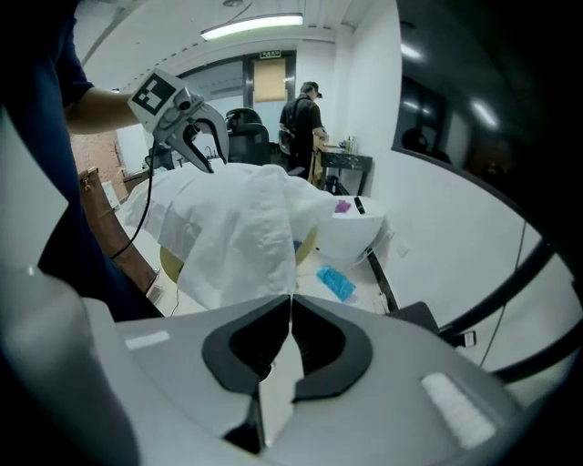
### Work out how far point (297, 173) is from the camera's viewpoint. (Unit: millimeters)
~1085 mm.

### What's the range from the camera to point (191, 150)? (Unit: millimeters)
~183 mm.

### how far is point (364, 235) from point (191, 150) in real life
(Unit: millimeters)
~1121 mm.

